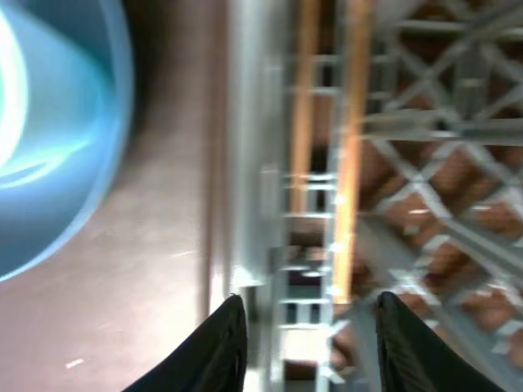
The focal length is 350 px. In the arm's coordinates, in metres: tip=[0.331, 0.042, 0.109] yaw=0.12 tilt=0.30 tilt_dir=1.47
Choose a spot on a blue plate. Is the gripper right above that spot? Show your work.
Blue plate: pixel (22, 217)
Where the gripper would land: (291, 228)
Gap right in the image ≈ -0.148 m
Gap up in the image ≈ 0.008 m
Image right, in the arm's axes = (cos(yaw), sin(yaw)) = (cos(0.12), sin(0.12)) = (0.993, 0.120)
Image up, in the arm's axes = (-sin(yaw), cos(yaw)) = (-0.120, 0.993)
Move = gap right × image right + gap up × image up = -0.148 × (0.993, 0.120) + 0.008 × (-0.120, 0.993) = (-0.148, -0.010) m
New position = tip + move = (0.331, 0.042) + (-0.148, -0.010) = (0.183, 0.032) m
Length of the move = √((-0.148)² + (-0.010)²) = 0.148 m
Lined up (within 0.02 m)? 0.148 ≥ 0.02, so no
